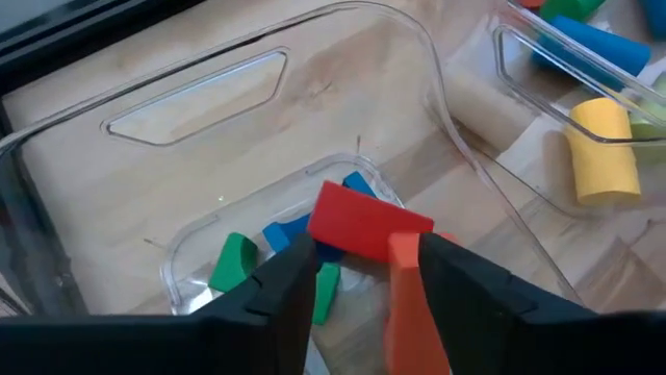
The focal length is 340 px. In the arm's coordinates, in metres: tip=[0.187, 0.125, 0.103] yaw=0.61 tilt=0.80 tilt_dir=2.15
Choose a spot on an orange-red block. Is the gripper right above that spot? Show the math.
Orange-red block: pixel (355, 220)
Where the gripper would land: (350, 295)
Gap right in the picture ≈ -0.001 m
Gap up in the picture ≈ 0.024 m
Picture right, in the arm's axes = (cos(yaw), sin(yaw)) = (cos(0.61), sin(0.61)) = (0.820, 0.573)
Picture up, in the arm's axes = (-sin(yaw), cos(yaw)) = (-0.573, 0.820)
Move = gap right × picture right + gap up × picture up = -0.001 × (0.820, 0.573) + 0.024 × (-0.573, 0.820) = (-0.015, 0.019) m
Target = tip + move = (0.187, 0.125) + (-0.015, 0.019) = (0.172, 0.144) m
Length of the move = √((-0.015)² + 0.019²) = 0.024 m
Lined up (within 0.02 m)? 0.024 ≥ 0.02, so no
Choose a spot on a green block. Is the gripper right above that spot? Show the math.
Green block: pixel (236, 260)
Where the gripper would land: (350, 295)
Gap right in the picture ≈ -0.060 m
Gap up in the picture ≈ 0.013 m
Picture right, in the arm's axes = (cos(yaw), sin(yaw)) = (cos(0.61), sin(0.61)) = (0.820, 0.573)
Picture up, in the arm's axes = (-sin(yaw), cos(yaw)) = (-0.573, 0.820)
Move = gap right × picture right + gap up × picture up = -0.060 × (0.820, 0.573) + 0.013 × (-0.573, 0.820) = (-0.057, -0.024) m
Target = tip + move = (0.187, 0.125) + (-0.057, -0.024) = (0.130, 0.101) m
Length of the move = √((-0.057)² + (-0.024)²) = 0.062 m
Lined up (within 0.02 m)? 0.062 ≥ 0.02, so no
